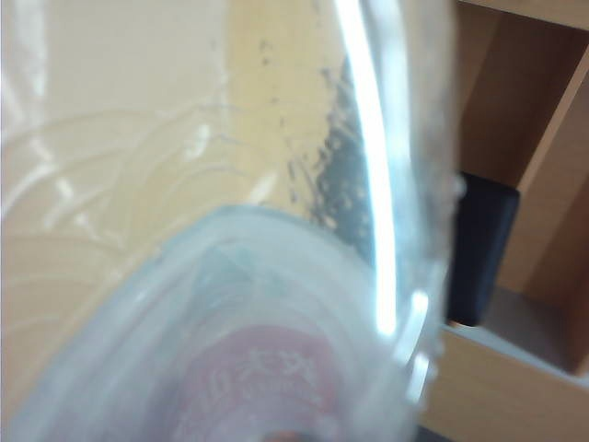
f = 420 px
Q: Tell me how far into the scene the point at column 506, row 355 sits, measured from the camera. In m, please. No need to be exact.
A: 1.4
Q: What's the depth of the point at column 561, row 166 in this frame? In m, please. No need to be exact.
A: 1.4
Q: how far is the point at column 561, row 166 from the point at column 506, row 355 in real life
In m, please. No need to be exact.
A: 0.7
